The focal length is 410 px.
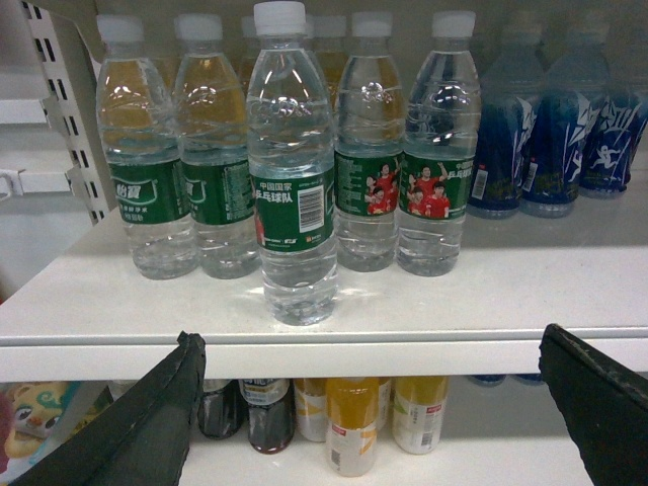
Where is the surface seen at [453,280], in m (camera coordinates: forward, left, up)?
(0.390, -0.117, -0.028)

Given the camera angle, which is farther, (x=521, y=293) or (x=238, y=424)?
(x=238, y=424)

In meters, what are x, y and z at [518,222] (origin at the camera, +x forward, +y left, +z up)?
(0.505, -0.235, 0.037)

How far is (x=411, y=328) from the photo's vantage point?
1.081 ft

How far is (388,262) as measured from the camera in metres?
0.409

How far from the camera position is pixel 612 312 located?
0.346 meters

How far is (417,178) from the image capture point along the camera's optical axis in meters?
0.352

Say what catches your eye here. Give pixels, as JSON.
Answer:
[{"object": "fwd water bottle", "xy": [293, 182]}]

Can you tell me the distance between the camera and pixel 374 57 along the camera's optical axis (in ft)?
1.067

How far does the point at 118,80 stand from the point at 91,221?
1.332 feet

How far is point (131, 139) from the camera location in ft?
1.072

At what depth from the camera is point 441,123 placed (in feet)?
1.082

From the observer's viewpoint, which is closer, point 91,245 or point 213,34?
point 213,34

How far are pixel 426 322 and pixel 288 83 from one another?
0.699 feet

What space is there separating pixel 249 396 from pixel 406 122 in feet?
1.191

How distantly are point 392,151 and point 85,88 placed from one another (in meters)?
0.480

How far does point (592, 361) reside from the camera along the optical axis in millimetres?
85
